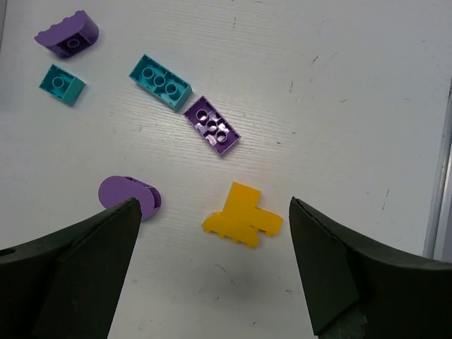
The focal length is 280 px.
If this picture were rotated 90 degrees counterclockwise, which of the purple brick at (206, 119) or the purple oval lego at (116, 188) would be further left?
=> the purple brick
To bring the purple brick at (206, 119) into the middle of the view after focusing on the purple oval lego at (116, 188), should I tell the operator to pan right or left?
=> right
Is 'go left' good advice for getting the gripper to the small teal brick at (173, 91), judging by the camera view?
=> yes
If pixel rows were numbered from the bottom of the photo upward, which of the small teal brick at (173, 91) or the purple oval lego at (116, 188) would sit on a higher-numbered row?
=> the small teal brick
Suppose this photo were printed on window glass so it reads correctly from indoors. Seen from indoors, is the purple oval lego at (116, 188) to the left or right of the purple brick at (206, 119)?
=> left
